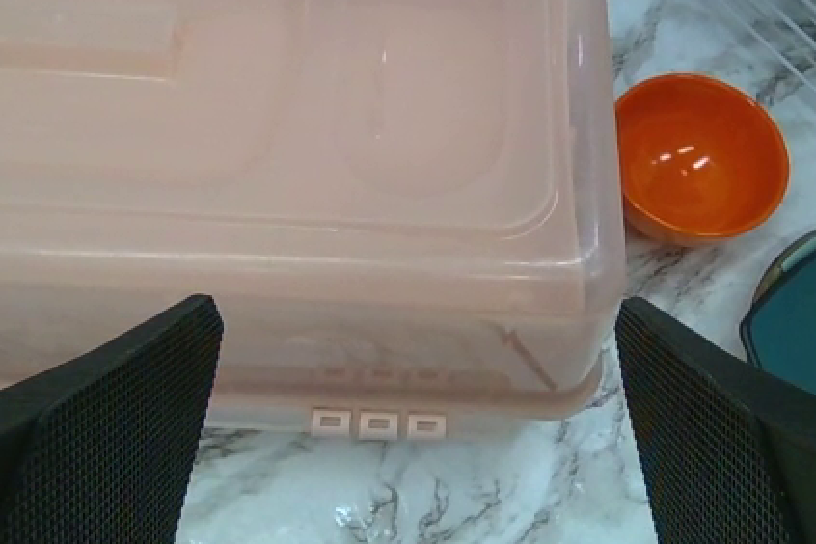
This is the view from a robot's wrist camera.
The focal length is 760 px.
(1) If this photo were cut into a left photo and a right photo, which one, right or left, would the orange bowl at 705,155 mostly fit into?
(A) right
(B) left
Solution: (A)
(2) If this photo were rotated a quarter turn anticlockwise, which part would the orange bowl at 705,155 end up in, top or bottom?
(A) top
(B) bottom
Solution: (A)
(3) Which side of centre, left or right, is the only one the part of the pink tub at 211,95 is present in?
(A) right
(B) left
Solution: (B)
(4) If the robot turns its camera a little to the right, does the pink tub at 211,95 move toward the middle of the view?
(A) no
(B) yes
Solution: (A)
